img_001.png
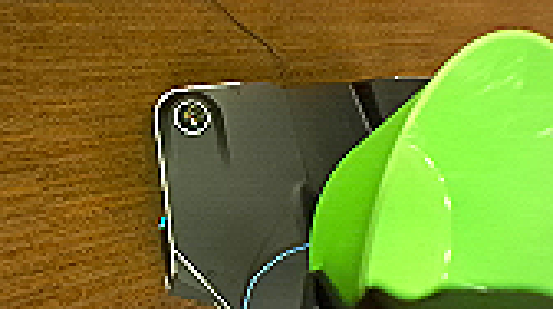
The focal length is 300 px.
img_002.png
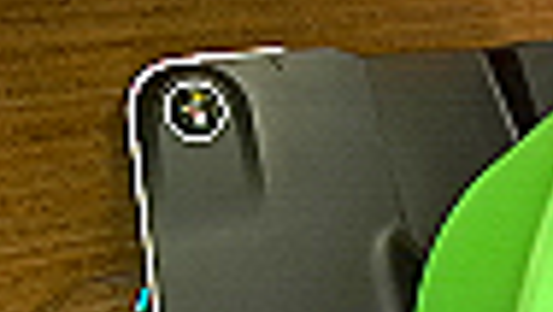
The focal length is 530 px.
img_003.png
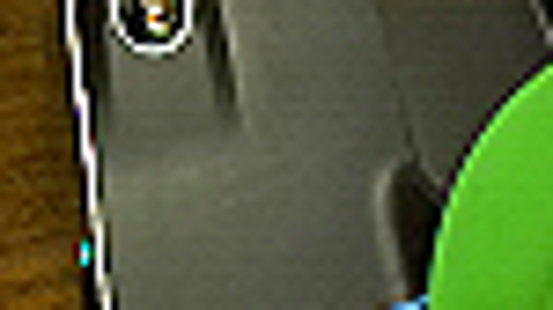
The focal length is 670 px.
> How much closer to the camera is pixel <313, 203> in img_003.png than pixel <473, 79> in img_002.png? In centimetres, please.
15.3 centimetres
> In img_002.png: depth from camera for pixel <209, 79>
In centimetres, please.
49.1 centimetres
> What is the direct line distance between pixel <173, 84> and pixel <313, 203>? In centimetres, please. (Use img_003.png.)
12.6 centimetres
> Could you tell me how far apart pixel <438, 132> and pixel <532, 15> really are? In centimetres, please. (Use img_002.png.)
34.4 centimetres
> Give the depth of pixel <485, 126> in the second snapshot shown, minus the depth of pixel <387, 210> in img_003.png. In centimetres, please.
10.8 centimetres
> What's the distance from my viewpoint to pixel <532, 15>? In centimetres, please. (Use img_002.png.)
76.6 centimetres
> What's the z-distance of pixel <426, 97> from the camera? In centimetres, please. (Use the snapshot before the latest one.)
59.2 centimetres
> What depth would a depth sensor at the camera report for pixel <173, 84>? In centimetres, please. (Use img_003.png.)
46.9 centimetres
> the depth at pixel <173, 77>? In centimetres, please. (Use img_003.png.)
47.0 centimetres
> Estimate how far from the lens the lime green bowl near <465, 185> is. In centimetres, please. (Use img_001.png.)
17.6 centimetres
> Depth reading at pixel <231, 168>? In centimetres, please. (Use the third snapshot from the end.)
46.6 centimetres
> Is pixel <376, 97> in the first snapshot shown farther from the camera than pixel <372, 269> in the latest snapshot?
yes
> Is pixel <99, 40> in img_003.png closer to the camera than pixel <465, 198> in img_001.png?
no
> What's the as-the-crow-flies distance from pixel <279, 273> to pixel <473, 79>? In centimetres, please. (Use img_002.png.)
34.5 centimetres
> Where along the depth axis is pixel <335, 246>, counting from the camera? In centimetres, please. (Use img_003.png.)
45.8 centimetres
